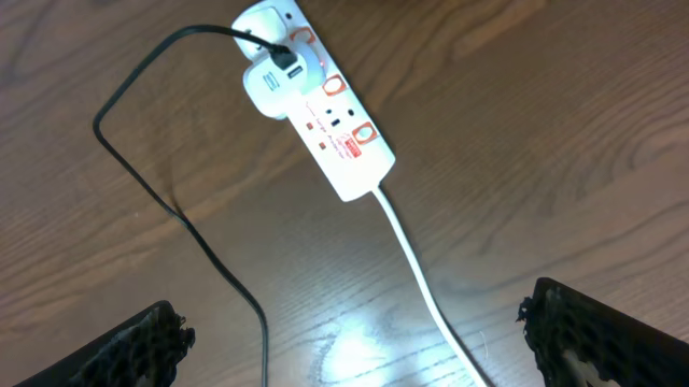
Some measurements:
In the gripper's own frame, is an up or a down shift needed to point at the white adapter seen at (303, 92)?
You'd move up.
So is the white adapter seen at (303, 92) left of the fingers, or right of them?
It's left for the white adapter seen at (303, 92).
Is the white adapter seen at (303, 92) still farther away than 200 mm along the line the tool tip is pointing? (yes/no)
Yes.
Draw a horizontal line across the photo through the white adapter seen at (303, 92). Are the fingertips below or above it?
The fingertips appear below the white adapter seen at (303, 92) in the photo.
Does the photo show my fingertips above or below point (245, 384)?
In the photo, the fingertips are above point (245, 384).
